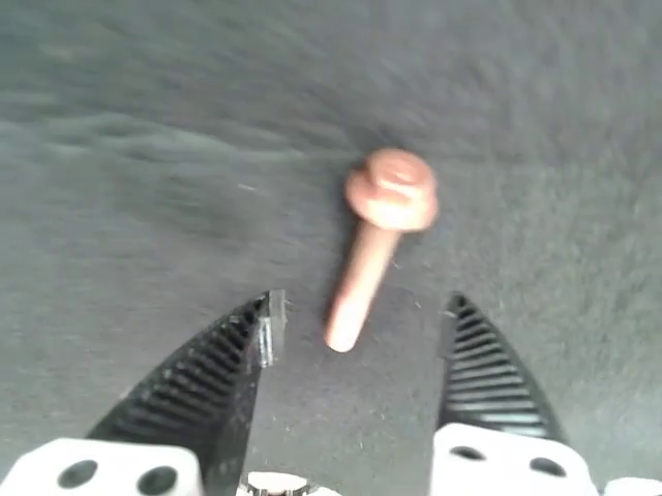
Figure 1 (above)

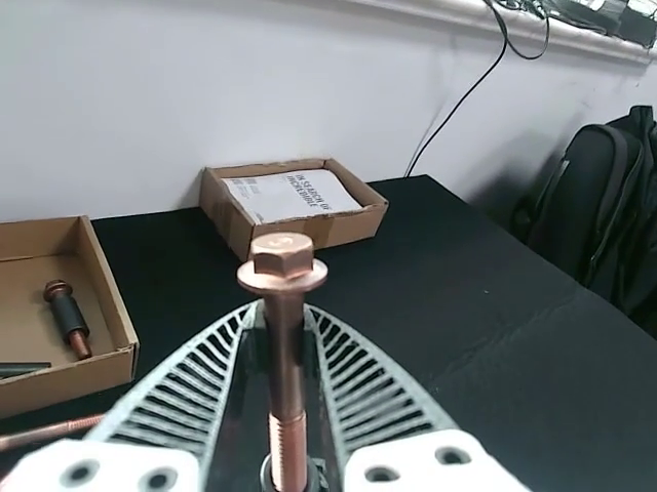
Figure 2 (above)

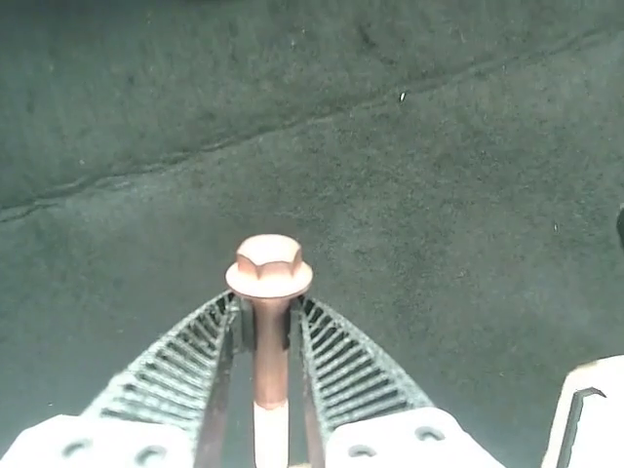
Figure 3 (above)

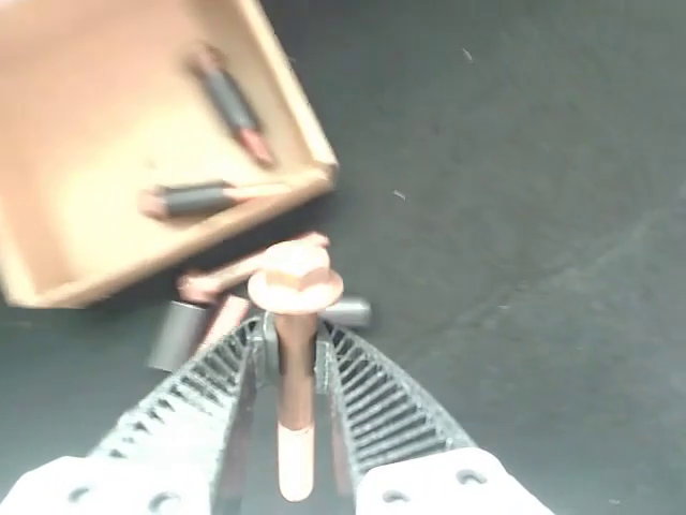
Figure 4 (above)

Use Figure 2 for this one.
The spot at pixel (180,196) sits 498 millimeters from the camera.
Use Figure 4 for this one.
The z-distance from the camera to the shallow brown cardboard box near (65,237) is 259 millimeters.
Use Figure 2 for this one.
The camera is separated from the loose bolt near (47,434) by 285 millimeters.
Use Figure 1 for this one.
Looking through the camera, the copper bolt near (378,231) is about 122 millimeters away.
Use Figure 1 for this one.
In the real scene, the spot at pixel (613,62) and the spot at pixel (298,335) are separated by 118 millimeters, point to point.
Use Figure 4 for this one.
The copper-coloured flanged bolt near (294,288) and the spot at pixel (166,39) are 219 millimeters apart.
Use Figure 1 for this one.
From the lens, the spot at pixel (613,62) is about 97 millimeters away.
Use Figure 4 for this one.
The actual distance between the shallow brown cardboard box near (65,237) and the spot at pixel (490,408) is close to 241 millimeters.
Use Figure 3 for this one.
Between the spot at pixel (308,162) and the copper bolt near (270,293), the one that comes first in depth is the copper bolt near (270,293).
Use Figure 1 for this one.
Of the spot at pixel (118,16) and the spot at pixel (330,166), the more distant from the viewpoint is the spot at pixel (330,166).
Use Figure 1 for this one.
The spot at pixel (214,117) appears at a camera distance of 107 millimeters.
